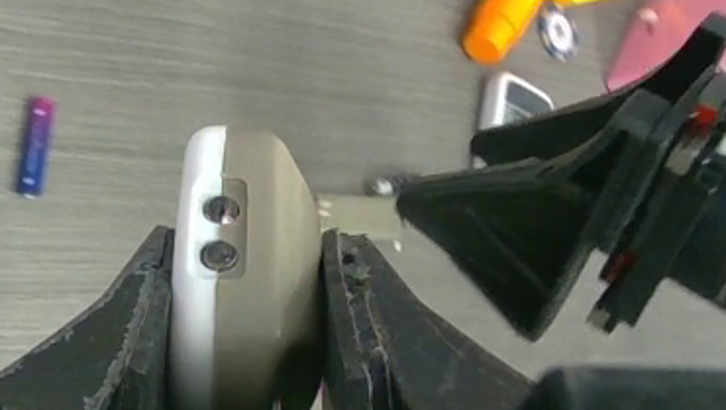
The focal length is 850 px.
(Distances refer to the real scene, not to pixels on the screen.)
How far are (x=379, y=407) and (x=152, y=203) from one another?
335mm

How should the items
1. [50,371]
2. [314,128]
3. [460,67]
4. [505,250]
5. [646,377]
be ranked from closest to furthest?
[646,377] < [50,371] < [505,250] < [314,128] < [460,67]

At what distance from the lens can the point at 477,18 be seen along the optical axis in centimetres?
54.6

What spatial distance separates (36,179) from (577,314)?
39.0cm

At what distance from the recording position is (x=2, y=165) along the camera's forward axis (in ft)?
1.160

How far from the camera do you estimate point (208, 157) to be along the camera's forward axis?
0.411 ft

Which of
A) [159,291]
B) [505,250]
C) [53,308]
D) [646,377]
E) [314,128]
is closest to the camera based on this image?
[646,377]

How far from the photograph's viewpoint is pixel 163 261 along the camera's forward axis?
12.6cm

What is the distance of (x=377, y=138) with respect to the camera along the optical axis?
0.497 meters

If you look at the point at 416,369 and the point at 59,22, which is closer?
the point at 416,369

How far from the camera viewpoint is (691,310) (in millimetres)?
699

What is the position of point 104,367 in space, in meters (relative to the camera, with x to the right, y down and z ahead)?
(-0.026, 0.017, 0.086)

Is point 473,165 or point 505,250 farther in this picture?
point 473,165

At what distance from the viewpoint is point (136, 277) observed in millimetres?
117

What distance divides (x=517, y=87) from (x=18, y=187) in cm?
32.9

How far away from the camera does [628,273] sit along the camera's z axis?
303 mm

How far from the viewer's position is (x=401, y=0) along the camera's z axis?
0.520m

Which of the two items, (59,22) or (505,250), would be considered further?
(59,22)

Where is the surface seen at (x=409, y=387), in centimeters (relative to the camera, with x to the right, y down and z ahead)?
(0.4, 1.7, 8.2)

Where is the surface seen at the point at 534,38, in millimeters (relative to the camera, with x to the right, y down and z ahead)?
(119, -118, 602)

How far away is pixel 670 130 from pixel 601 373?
241mm

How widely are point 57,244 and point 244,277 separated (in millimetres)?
281

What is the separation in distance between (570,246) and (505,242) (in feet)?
0.088
